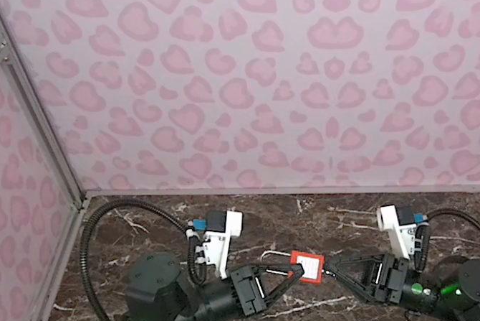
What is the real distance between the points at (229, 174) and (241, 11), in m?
0.384
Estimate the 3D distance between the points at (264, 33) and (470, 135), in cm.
49.0
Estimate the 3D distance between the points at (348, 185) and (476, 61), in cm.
39.2
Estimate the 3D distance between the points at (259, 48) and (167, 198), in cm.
41.5
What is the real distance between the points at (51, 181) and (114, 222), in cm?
16.5
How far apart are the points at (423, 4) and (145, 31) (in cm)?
50.1
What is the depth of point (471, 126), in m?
1.141
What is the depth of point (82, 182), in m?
1.245
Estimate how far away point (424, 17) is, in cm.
96.1
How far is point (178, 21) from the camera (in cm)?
96.3
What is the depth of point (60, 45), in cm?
98.9
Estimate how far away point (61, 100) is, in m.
1.079
